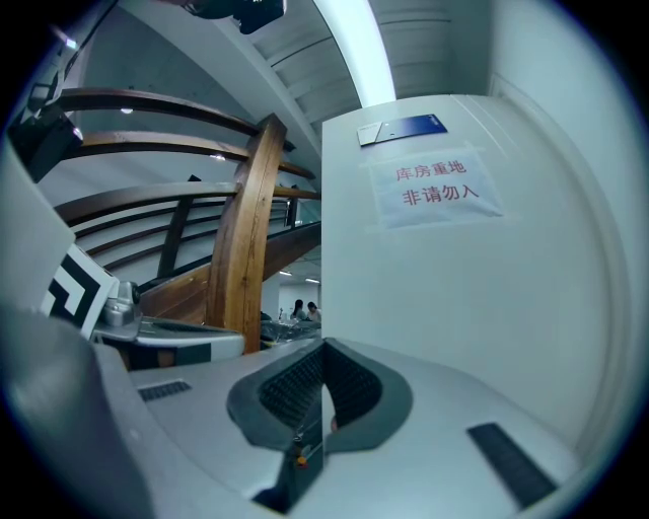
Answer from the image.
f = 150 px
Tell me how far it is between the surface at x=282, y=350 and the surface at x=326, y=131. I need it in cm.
70.8
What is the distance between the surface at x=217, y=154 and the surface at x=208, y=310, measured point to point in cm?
60.4
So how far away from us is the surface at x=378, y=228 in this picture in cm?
33.2
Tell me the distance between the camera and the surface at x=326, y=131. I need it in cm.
50.5
